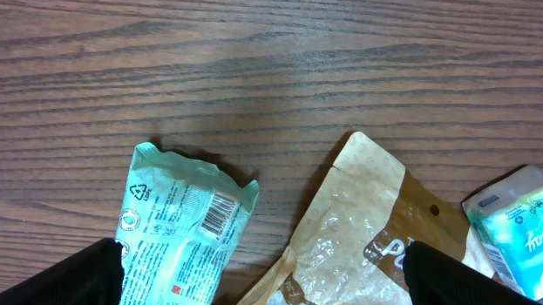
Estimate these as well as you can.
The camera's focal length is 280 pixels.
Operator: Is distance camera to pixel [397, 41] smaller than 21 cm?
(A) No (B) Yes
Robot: B
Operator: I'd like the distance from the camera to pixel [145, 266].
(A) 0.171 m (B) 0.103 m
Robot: A
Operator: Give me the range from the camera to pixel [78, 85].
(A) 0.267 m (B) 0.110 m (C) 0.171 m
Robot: C
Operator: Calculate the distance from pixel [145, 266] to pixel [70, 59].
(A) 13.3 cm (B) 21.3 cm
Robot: A
